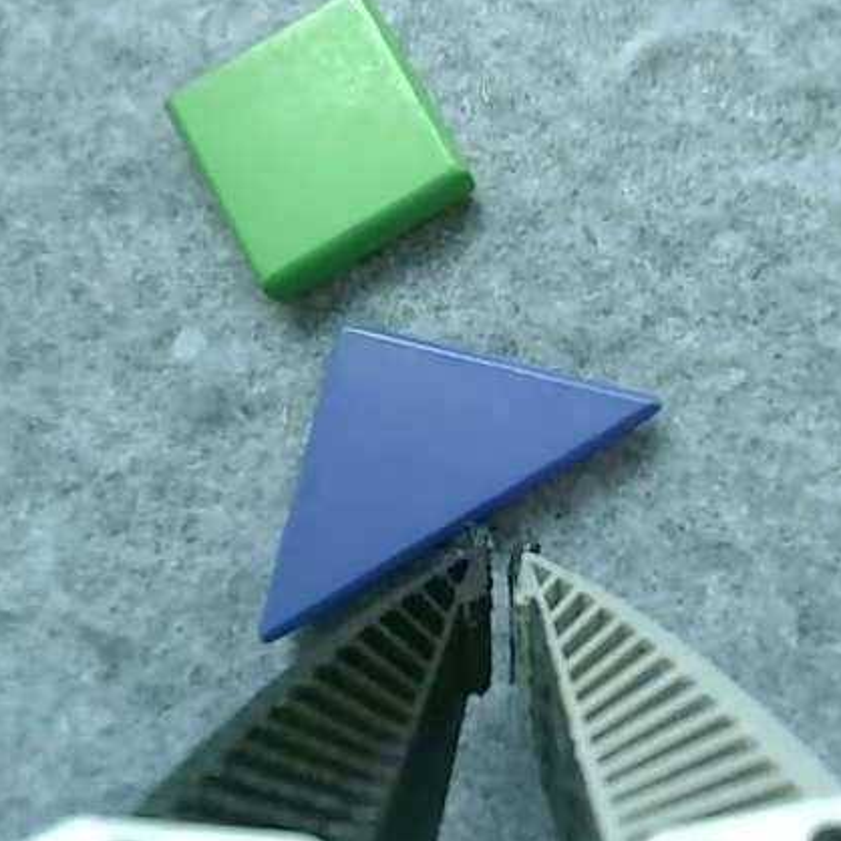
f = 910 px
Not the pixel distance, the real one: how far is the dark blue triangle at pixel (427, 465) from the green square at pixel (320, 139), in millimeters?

51 millimeters

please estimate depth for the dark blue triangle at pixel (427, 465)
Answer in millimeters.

127 millimeters

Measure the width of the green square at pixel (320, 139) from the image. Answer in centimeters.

3.5 centimeters

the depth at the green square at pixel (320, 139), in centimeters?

13.4 centimeters

